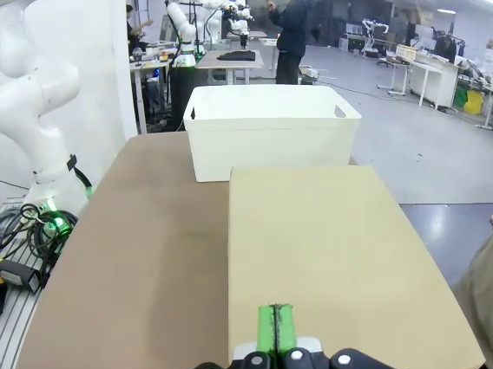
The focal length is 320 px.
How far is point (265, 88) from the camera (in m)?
0.759
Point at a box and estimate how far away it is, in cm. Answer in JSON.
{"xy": [279, 126], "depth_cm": 58.3}
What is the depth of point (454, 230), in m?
2.123
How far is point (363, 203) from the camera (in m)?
0.396
